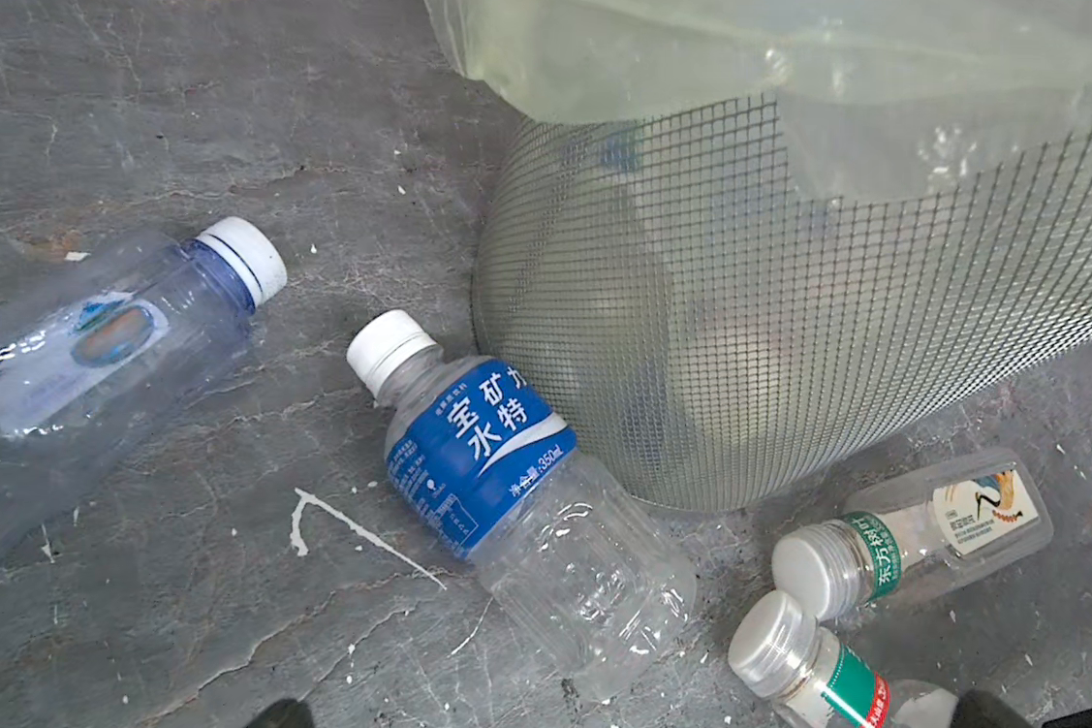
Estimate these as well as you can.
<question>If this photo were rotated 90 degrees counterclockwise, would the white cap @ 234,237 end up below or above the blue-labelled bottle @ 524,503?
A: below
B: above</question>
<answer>A</answer>
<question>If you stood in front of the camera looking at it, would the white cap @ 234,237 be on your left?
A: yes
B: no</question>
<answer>B</answer>
